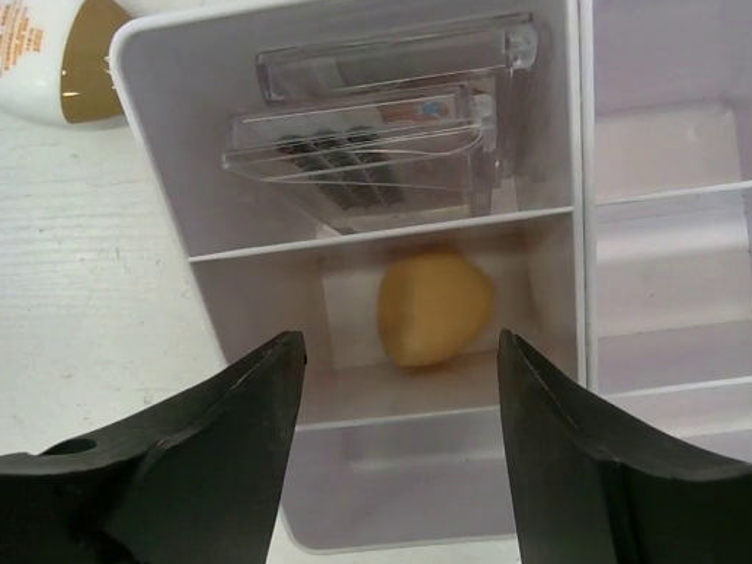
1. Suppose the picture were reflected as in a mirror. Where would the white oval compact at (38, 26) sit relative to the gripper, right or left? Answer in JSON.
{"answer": "right"}
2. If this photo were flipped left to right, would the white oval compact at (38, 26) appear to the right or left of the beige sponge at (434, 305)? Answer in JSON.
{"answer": "right"}
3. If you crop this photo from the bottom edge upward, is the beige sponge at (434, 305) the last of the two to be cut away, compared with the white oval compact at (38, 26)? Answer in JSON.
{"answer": "no"}
